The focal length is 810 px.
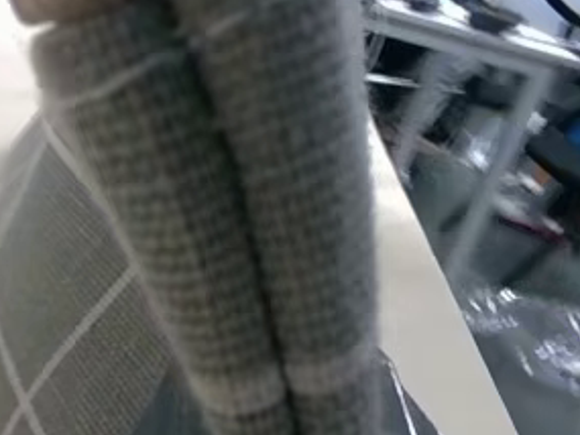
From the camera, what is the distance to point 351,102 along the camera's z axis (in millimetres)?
57

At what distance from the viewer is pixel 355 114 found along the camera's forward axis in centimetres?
5.7

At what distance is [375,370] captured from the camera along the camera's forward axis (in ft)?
0.194

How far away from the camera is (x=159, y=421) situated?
72 millimetres

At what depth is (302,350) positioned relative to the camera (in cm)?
5.6

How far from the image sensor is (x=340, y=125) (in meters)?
0.056

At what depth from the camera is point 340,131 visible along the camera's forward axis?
0.056 meters

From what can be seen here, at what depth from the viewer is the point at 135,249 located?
56 millimetres
